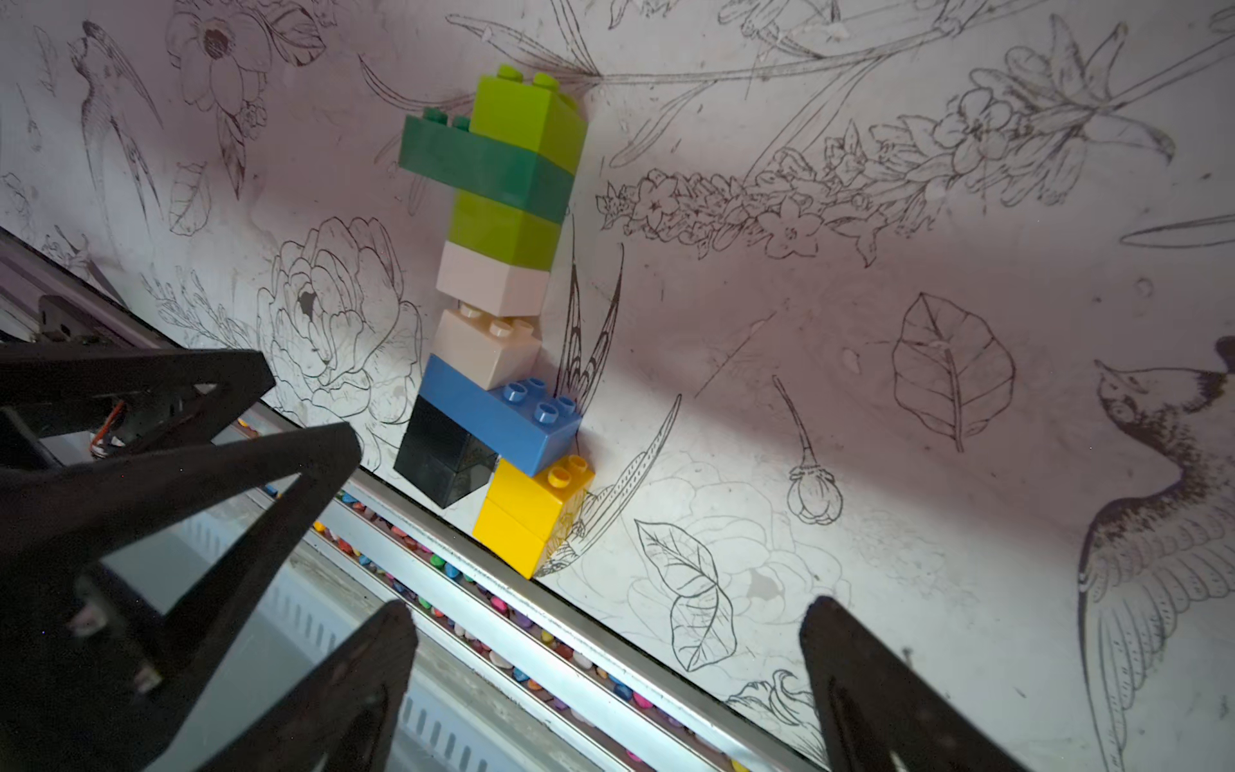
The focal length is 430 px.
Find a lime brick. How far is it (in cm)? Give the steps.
Position in the image: (529, 116)
Edge pixels: (477, 90), (585, 135)
Apparent span = sqrt((585 - 477)^2 + (135 - 90)^2) = 117 px
Physical span: about 4.3 cm
Depth = focal length * physical span / apparent span = 430 * 4.3 / 117 = 15.8 cm
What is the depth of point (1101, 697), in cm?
14.0
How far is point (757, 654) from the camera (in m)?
0.181
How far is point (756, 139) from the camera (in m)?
0.157
